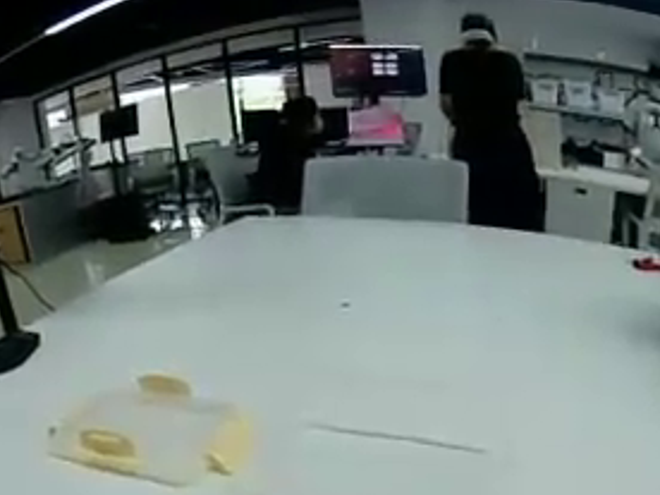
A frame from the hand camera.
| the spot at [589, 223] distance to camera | 260 centimeters |
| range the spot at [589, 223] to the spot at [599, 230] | 7 centimeters |
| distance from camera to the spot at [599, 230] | 260 centimeters |
